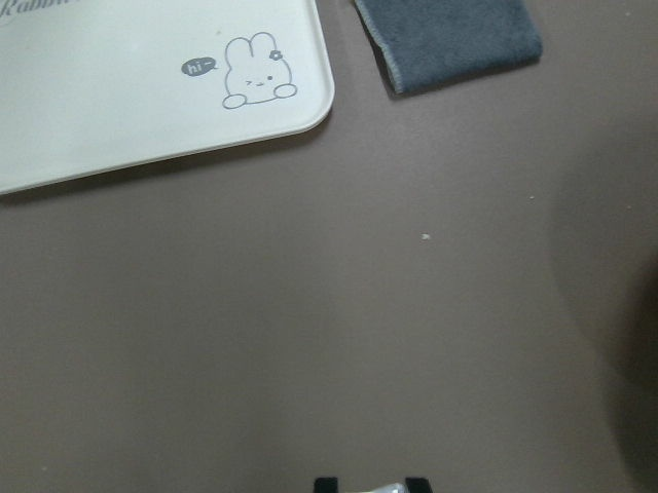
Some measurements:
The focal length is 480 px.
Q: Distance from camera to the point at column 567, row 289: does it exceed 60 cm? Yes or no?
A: No
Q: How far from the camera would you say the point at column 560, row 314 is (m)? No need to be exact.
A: Roughly 0.33 m
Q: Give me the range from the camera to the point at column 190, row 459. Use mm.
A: Roughly 320 mm
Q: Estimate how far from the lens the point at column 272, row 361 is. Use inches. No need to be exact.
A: Roughly 13 in
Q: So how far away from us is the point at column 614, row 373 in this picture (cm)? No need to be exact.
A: Roughly 32 cm
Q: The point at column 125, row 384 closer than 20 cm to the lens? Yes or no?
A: No
